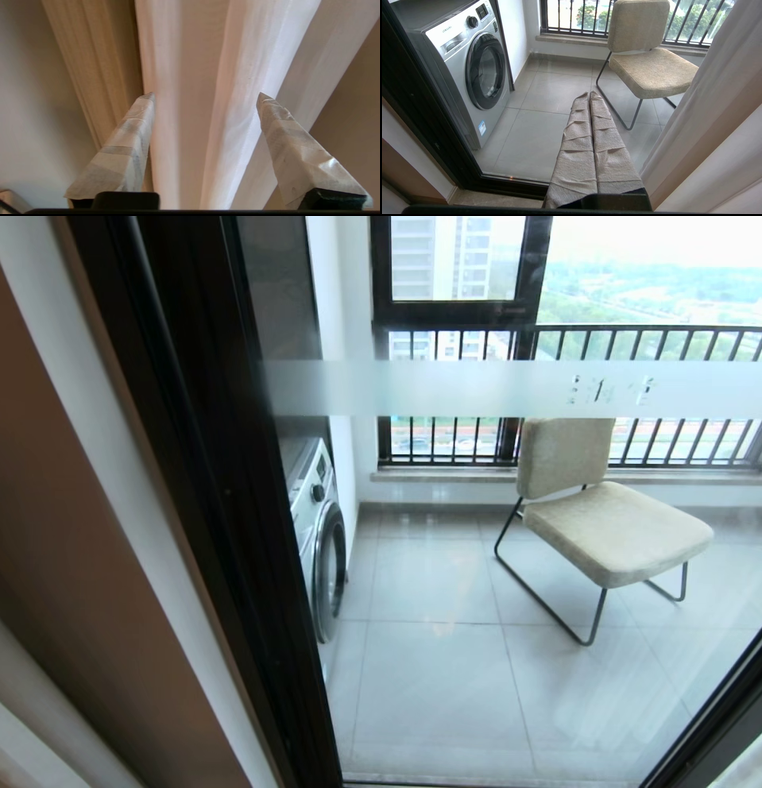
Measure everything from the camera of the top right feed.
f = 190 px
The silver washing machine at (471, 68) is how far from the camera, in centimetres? 95.4 cm
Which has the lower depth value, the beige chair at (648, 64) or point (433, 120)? Point (433, 120)
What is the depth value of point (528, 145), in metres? 1.287 m
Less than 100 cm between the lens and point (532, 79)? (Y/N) N
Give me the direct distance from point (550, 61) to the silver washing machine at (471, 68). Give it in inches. 42.6 in
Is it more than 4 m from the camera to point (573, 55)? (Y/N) N
